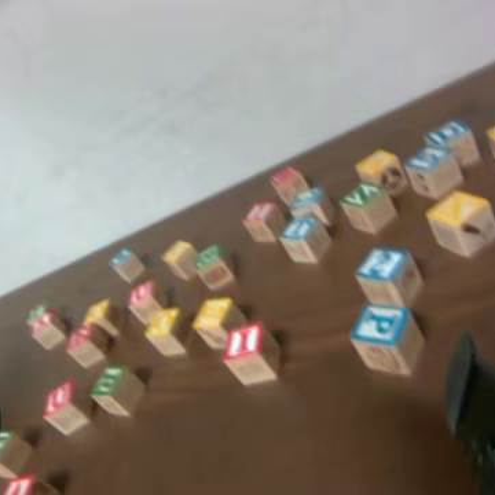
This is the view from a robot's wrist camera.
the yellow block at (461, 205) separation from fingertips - 28.7 cm
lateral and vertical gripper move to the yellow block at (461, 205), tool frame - 17.3 cm to the right and 3.3 cm down
